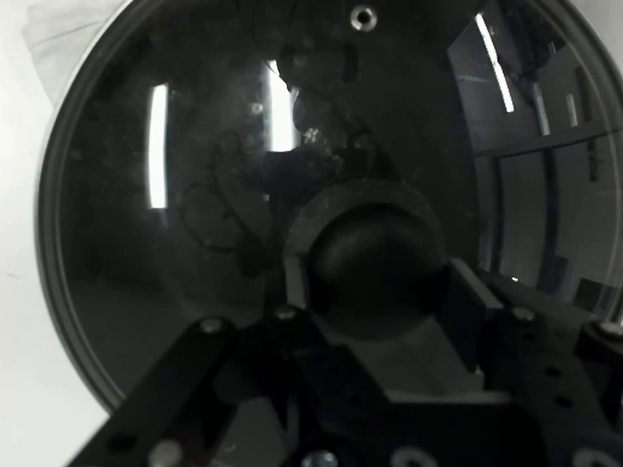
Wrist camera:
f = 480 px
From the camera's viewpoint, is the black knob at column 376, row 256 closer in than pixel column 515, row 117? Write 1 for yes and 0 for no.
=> 1
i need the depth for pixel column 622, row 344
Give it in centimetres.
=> 11.8cm.
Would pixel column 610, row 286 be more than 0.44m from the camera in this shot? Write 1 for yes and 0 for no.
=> 0
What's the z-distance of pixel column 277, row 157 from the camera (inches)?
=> 7.8in.
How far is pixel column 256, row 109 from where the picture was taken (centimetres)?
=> 19.6cm.
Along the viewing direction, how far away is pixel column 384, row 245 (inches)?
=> 6.2in.
